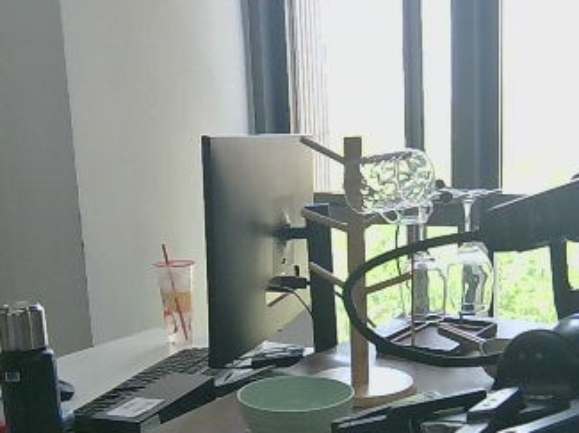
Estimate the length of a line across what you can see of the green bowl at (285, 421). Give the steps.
Actual size ≈ 13.1 cm
Edge pixels: (246, 421), (353, 394)
Apparent size = √((353 - 246)² + (421 - 394)²) = 110 px
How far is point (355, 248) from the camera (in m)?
1.09
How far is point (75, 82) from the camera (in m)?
2.50
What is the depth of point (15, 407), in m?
1.05
